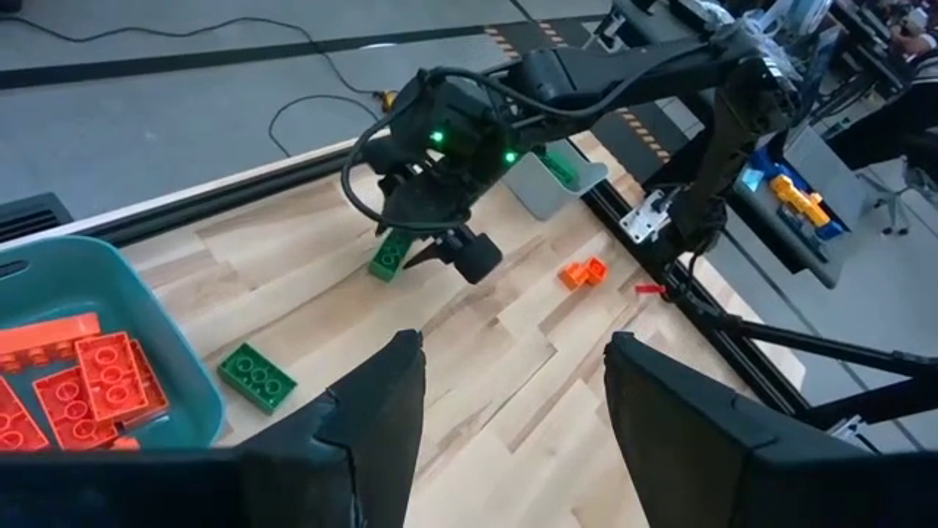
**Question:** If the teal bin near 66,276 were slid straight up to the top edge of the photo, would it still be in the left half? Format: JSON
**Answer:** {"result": "yes"}

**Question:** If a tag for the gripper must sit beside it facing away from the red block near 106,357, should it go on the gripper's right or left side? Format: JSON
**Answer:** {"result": "right"}

